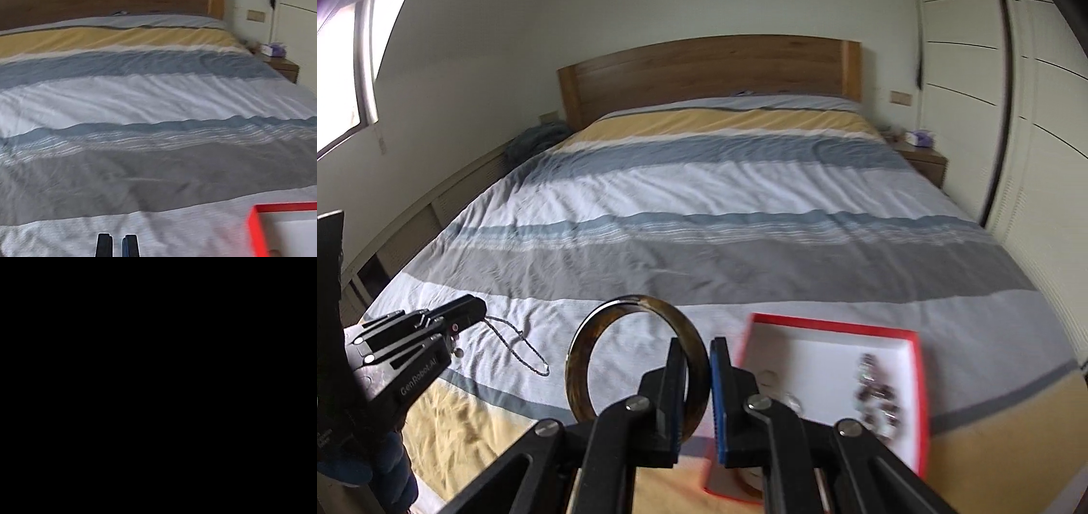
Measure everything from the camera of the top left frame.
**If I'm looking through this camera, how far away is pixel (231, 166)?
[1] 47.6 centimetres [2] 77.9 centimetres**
[1] 47.6 centimetres

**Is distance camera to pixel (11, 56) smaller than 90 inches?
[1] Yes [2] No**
[1] Yes

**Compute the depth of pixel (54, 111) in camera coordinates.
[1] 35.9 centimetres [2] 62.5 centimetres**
[2] 62.5 centimetres

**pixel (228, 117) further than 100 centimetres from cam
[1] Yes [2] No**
[2] No

